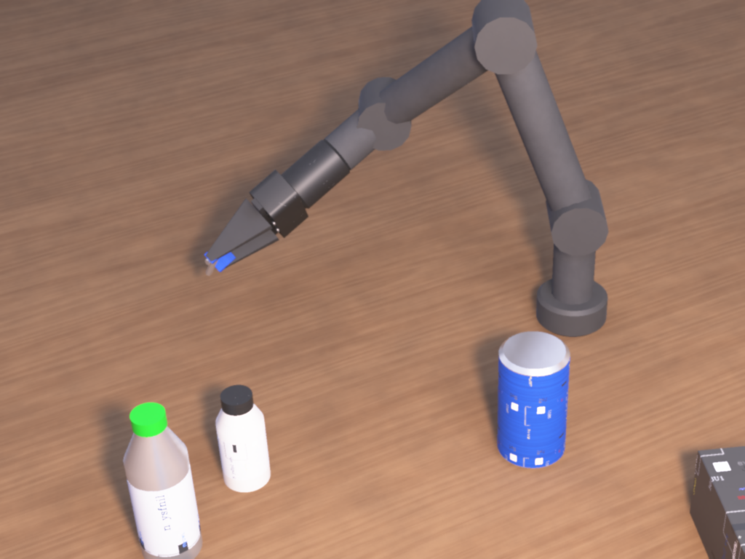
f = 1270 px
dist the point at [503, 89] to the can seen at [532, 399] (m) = 0.31
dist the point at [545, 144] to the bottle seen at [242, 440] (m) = 0.42
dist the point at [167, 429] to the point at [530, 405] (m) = 0.33
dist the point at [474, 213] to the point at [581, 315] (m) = 0.29
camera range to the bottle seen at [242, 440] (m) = 1.18
